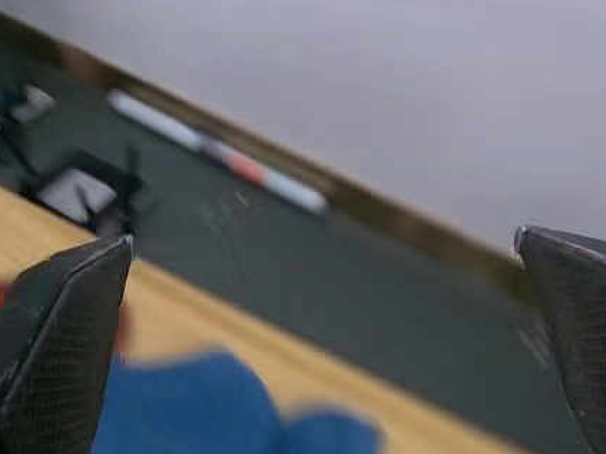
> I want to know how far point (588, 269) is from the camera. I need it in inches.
It's about 3.3 inches away.
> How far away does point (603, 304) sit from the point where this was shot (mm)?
Approximately 81 millimetres.
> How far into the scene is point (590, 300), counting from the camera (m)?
Looks like 0.084 metres.
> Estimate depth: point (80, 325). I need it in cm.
7.8 centimetres from the camera.
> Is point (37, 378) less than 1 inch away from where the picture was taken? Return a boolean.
false
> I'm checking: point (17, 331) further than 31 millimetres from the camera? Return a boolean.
true
